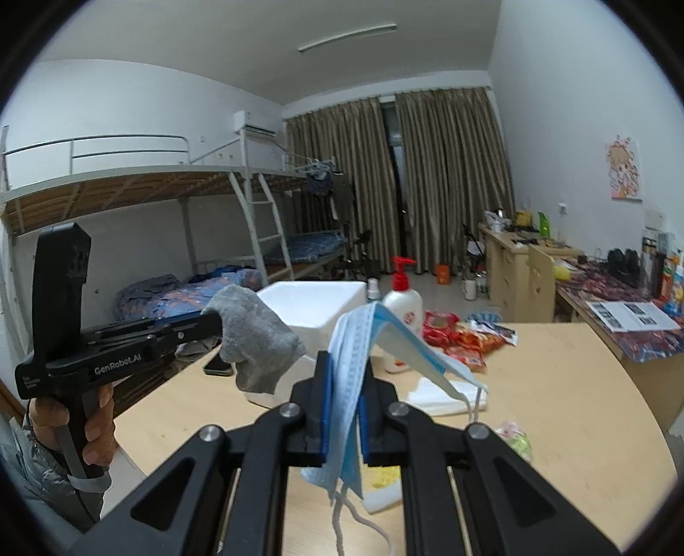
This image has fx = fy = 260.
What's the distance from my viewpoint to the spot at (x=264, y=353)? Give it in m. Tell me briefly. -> Roughly 0.20 metres from the viewpoint.
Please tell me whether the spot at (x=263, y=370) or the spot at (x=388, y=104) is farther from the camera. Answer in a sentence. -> The spot at (x=388, y=104) is the farther one.
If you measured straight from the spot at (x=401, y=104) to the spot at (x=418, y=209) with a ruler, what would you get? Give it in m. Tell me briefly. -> approx 1.60 metres
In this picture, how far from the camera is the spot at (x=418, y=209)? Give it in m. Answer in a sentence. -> It's 3.39 metres away.
